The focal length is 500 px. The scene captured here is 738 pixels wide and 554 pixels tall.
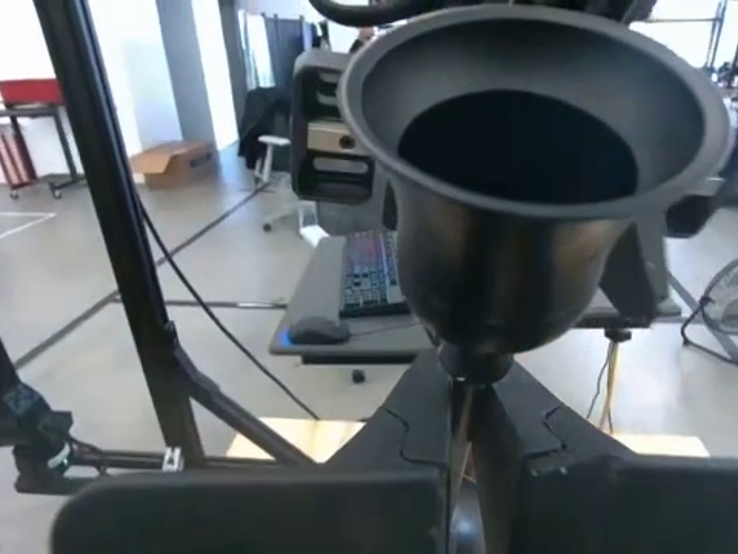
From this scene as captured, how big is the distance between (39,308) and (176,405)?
3181 millimetres

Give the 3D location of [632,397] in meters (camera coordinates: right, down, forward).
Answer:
(1.158, 0.530, 2.087)

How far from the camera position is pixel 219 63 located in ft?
17.874

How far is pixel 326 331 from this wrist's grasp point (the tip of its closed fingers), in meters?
0.890

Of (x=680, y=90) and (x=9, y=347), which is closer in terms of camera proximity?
(x=680, y=90)

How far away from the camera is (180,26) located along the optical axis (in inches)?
207.12

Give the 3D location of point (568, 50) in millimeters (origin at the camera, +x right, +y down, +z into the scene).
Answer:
(30, -34, 73)

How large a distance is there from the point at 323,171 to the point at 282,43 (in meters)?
5.155

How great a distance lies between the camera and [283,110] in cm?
388.1

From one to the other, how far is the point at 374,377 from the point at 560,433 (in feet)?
7.551

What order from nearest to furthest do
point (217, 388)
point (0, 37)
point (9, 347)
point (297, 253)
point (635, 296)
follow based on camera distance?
point (635, 296)
point (217, 388)
point (9, 347)
point (297, 253)
point (0, 37)

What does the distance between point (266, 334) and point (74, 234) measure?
108.46 inches

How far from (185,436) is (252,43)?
5.192 m

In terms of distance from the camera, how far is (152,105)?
5.471 metres

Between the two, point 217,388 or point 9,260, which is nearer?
point 217,388

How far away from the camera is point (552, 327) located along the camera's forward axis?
0.068 m

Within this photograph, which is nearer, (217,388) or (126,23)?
(217,388)

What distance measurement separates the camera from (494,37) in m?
0.074

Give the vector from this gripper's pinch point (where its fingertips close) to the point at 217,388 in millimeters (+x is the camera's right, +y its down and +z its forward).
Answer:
(-214, 126, 553)

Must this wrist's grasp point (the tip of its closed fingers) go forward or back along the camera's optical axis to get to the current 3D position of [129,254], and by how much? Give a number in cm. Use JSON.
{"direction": "forward", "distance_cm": 45.7}

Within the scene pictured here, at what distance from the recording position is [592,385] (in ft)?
7.141

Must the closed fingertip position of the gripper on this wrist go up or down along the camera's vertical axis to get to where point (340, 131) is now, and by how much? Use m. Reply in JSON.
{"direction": "up", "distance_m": 0.072}

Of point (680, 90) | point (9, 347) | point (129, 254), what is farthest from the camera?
point (9, 347)

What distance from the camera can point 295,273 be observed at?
11.254 feet

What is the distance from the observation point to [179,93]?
5586mm

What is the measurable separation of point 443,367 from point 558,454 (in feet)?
0.102

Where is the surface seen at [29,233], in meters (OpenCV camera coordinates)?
(-2.992, -0.388, 4.620)
